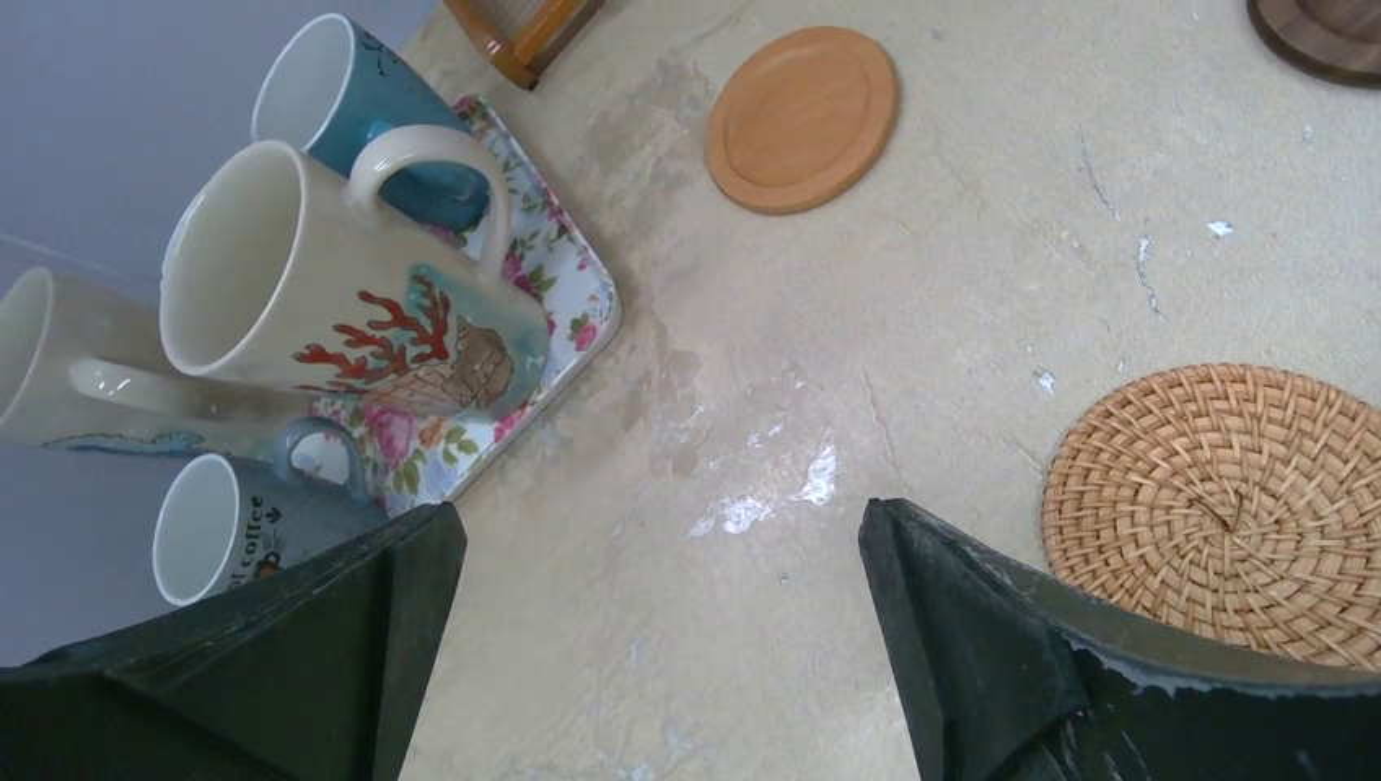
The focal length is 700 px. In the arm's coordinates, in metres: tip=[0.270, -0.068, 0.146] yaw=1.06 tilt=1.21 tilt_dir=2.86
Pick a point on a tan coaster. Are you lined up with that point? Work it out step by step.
Tan coaster: pixel (1210, 516)
Going straight down, the gripper lands at: (860, 563)
Offset right in the picture ≈ 0.108 m
Offset up in the picture ≈ 0.008 m
Picture right, in the arm's axes = (cos(yaw), sin(yaw)) = (cos(1.06), sin(1.06)) = (0.489, 0.872)
Picture up, in the arm's axes = (-sin(yaw), cos(yaw)) = (-0.872, 0.489)
Move = offset right × picture right + offset up × picture up = 0.108 × (0.489, 0.872) + 0.008 × (-0.872, 0.489) = (0.046, 0.098) m
Goal = tip + move = (0.270, -0.068) + (0.046, 0.098) = (0.316, 0.030) m
Length of the move = √(0.046² + 0.098²) = 0.108 m
Lined up (within 0.02 m)? 0.108 ≥ 0.02, so no
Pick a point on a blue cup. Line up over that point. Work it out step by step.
Blue cup: pixel (313, 82)
Going straight down, the gripper lands at: (860, 563)
Offset right in the picture ≈ -0.236 m
Offset up in the picture ≈ 0.240 m
Picture right, in the arm's axes = (cos(yaw), sin(yaw)) = (cos(1.06), sin(1.06)) = (0.489, 0.872)
Picture up, in the arm's axes = (-sin(yaw), cos(yaw)) = (-0.872, 0.489)
Move = offset right × picture right + offset up × picture up = -0.236 × (0.489, 0.872) + 0.240 × (-0.872, 0.489) = (-0.325, -0.088) m
Goal = tip + move = (0.270, -0.068) + (-0.325, -0.088) = (-0.055, -0.156) m
Length of the move = √((-0.325)² + (-0.088)²) = 0.337 m
Lined up before moving (within 0.02 m)? 0.337 ≥ 0.02, so no
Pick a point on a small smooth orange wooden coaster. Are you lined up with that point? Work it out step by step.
Small smooth orange wooden coaster: pixel (803, 114)
Going straight down, the gripper lands at: (860, 563)
Offset right in the picture ≈ -0.008 m
Offset up in the picture ≈ 0.192 m
Picture right, in the arm's axes = (cos(yaw), sin(yaw)) = (cos(1.06), sin(1.06)) = (0.489, 0.872)
Picture up, in the arm's axes = (-sin(yaw), cos(yaw)) = (-0.872, 0.489)
Move = offset right × picture right + offset up × picture up = -0.008 × (0.489, 0.872) + 0.192 × (-0.872, 0.489) = (-0.171, 0.087) m
Goal = tip + move = (0.270, -0.068) + (-0.171, 0.087) = (0.099, 0.019) m
Length of the move = √((-0.171)² + 0.087²) = 0.192 m
Lined up (within 0.02 m)? 0.192 ≥ 0.02, so no
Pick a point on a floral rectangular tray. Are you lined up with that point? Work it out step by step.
Floral rectangular tray: pixel (429, 454)
Going straight down, the gripper lands at: (860, 563)
Offset right in the picture ≈ -0.233 m
Offset up in the picture ≈ 0.066 m
Picture right, in the arm's axes = (cos(yaw), sin(yaw)) = (cos(1.06), sin(1.06)) = (0.489, 0.872)
Picture up, in the arm's axes = (-sin(yaw), cos(yaw)) = (-0.872, 0.489)
Move = offset right × picture right + offset up × picture up = -0.233 × (0.489, 0.872) + 0.066 × (-0.872, 0.489) = (-0.171, -0.171) m
Goal = tip + move = (0.270, -0.068) + (-0.171, -0.171) = (0.099, -0.239) m
Length of the move = √((-0.171)² + (-0.171)²) = 0.242 m
Lined up (within 0.02 m)? 0.242 ≥ 0.02, so no
